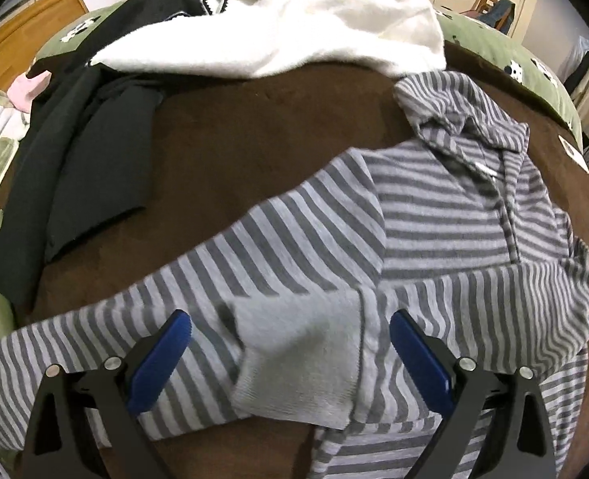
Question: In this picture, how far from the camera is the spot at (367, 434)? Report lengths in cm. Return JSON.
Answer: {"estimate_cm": 12.5}

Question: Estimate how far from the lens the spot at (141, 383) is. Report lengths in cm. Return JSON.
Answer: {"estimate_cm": 6.0}

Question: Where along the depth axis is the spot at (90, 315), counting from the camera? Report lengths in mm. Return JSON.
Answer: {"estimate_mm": 146}

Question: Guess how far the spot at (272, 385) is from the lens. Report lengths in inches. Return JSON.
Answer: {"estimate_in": 5.5}

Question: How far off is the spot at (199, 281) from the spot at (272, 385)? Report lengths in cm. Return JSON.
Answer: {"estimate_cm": 9.6}

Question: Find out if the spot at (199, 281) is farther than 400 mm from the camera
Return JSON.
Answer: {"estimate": false}

